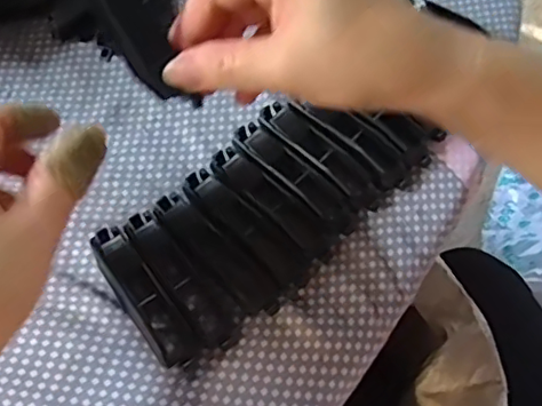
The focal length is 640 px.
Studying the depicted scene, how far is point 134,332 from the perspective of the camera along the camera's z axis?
0.30 metres

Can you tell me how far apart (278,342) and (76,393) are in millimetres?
92

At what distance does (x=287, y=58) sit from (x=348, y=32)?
0.98 inches

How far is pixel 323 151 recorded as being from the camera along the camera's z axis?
1.073ft

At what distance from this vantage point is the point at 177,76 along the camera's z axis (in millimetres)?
264

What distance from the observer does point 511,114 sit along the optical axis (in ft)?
0.84

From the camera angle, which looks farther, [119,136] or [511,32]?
[511,32]

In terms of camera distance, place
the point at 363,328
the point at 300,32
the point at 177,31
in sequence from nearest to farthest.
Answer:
the point at 300,32, the point at 177,31, the point at 363,328

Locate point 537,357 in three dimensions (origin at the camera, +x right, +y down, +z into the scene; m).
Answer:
(0.250, 0.144, 0.609)

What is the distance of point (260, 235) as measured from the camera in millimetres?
309

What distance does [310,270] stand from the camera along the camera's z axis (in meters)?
0.31

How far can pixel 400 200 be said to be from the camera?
1.078ft

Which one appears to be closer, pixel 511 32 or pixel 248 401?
pixel 248 401

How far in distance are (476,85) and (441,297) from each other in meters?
0.32

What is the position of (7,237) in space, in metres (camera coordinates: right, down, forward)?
(-0.087, 0.011, 0.214)

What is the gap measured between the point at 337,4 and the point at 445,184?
0.14 metres

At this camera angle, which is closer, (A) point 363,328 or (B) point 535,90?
(B) point 535,90

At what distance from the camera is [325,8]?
9.20 inches

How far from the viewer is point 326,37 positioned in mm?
236

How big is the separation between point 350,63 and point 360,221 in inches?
4.27

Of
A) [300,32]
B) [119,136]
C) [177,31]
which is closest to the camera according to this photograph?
[300,32]

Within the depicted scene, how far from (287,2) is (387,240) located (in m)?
0.13

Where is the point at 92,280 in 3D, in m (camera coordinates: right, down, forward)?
(-0.085, 0.037, 0.308)
